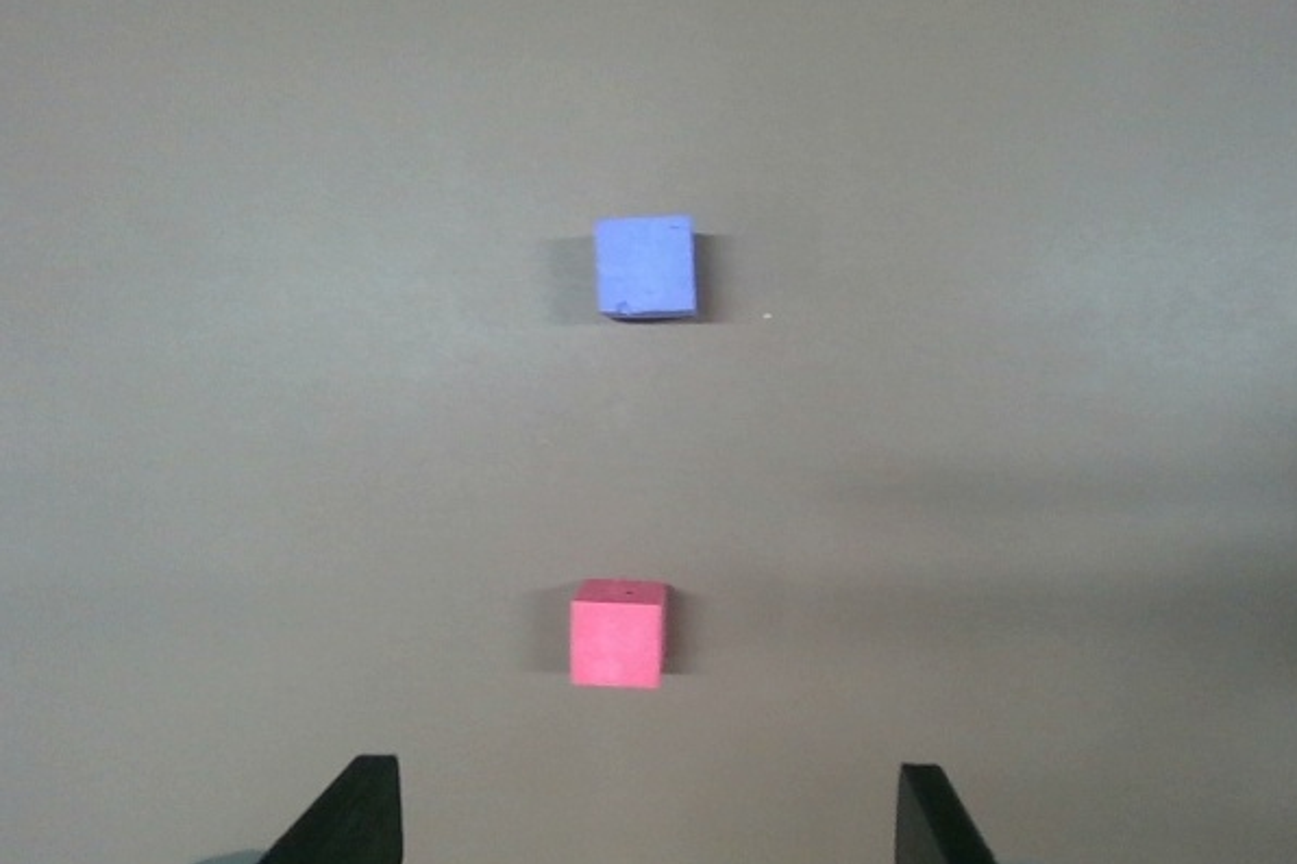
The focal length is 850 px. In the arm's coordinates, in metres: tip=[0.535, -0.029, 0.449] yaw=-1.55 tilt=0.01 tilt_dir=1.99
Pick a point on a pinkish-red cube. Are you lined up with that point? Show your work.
Pinkish-red cube: pixel (616, 614)
Spot straight below the gripper: (698, 519)
Gap right in the picture ~ -0.054 m
Gap up in the picture ~ -0.057 m
Picture right, in the arm's axes = (cos(yaw), sin(yaw)) = (cos(-1.55), sin(-1.55)) = (0.021, -1.000)
Picture up, in the arm's axes = (-sin(yaw), cos(yaw)) = (1.000, 0.021)
Move = gap right * picture right + gap up * picture up = -0.054 * (0.021, -1.000) + (-0.057) * (1.000, 0.021) = (-0.058, 0.053) m
Target = tip + move = (0.535, -0.029) + (-0.058, 0.053) = (0.477, 0.024) m
Length of the move = sqrt((-0.058)**2 + 0.053**2) = 0.079 m
Lined up (within 0.02 m)? 0.079 >= 0.02, so no
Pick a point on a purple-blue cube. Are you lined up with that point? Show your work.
Purple-blue cube: pixel (645, 255)
Spot straight below the gripper: (698, 519)
Gap right in the picture ~ -0.029 m
Gap up in the picture ~ 0.178 m
Picture right, in the arm's axes = (cos(yaw), sin(yaw)) = (cos(-1.55), sin(-1.55)) = (0.021, -1.000)
Picture up, in the arm's axes = (-sin(yaw), cos(yaw)) = (1.000, 0.021)
Move = gap right * picture right + gap up * picture up = -0.029 * (0.021, -1.000) + 0.178 * (1.000, 0.021) = (0.177, 0.033) m
Target = tip + move = (0.535, -0.029) + (0.177, 0.033) = (0.712, 0.004) m
Length of the move = sqrt(0.177**2 + 0.033**2) = 0.180 m
Lined up (within 0.02 m)? 0.180 >= 0.02, so no
